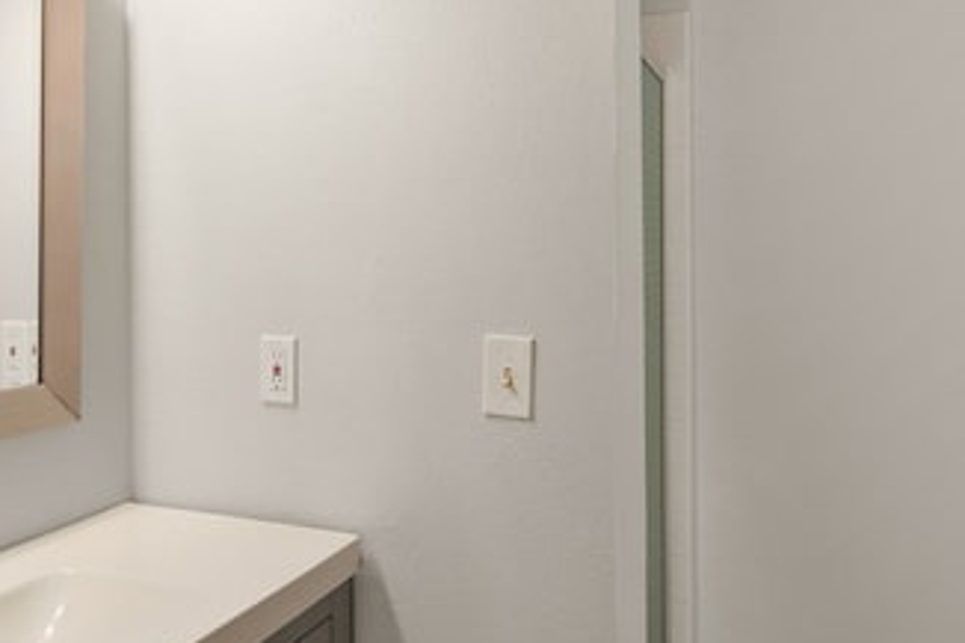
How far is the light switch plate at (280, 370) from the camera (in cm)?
141.9
